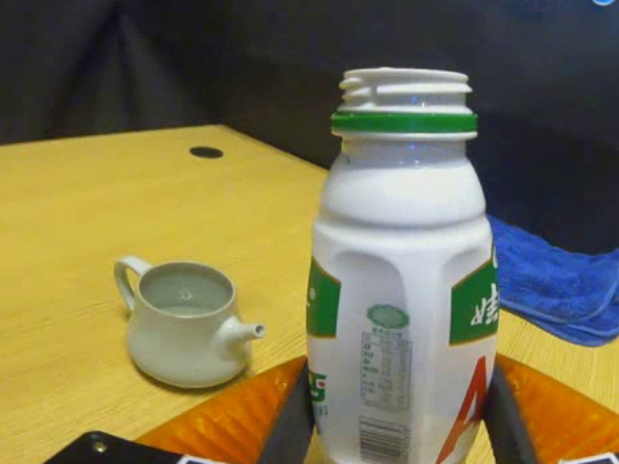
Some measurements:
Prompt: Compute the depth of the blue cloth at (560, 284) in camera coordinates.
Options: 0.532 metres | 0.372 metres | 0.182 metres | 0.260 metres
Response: 0.372 metres

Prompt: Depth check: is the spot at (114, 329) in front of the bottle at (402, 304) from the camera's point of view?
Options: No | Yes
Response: No

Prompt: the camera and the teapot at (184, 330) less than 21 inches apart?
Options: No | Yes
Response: Yes

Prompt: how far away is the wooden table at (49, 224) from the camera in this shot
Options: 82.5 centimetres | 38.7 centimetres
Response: 38.7 centimetres

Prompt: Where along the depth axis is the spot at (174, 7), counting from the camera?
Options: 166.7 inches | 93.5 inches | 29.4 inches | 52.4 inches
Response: 29.4 inches

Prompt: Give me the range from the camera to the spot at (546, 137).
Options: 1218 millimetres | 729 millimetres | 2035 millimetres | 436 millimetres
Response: 436 millimetres

